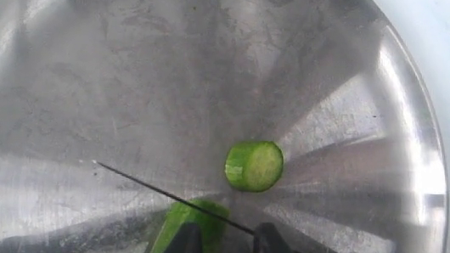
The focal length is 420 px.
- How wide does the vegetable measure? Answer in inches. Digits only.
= 1.0
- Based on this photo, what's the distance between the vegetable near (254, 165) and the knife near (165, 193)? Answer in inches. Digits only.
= 1.5
